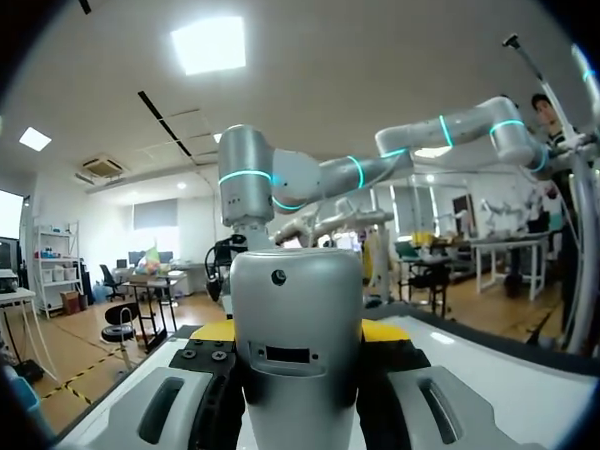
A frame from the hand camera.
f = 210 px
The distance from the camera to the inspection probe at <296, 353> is 6.4 cm.
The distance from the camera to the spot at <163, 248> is 423.8 cm.
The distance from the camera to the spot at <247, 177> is 34.1 cm.
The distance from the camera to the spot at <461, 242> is 311.5 cm.
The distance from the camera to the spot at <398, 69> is 158.6 cm.
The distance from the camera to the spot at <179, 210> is 444.5 cm.
